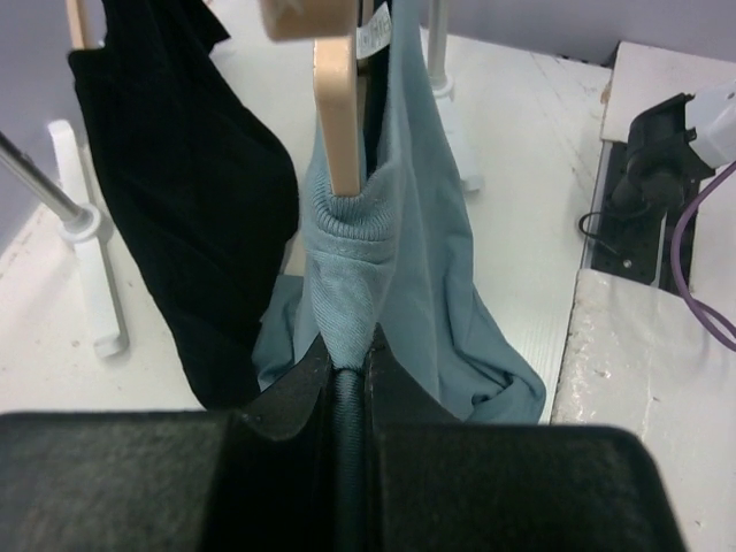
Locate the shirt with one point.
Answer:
[414, 230]

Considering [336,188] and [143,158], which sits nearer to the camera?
[336,188]

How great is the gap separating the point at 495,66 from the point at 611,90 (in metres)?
0.17

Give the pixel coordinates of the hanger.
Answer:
[337, 115]

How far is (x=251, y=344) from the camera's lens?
48.9 centimetres

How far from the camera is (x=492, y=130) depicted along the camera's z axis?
63.3 centimetres

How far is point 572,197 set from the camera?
586mm

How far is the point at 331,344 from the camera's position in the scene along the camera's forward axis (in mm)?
117

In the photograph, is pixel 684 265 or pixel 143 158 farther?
pixel 684 265

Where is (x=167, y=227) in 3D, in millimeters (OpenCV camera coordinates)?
(-161, -41, 345)

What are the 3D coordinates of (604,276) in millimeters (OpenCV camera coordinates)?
(274, -4, 534)

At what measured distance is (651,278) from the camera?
0.53m

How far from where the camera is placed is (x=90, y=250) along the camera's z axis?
551mm

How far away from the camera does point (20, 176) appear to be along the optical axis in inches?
18.48

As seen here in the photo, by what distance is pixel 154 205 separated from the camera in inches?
13.15

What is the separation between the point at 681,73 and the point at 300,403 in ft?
2.64

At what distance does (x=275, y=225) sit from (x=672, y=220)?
1.620 ft

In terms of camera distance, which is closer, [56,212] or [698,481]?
[698,481]

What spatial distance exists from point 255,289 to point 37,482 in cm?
48.9
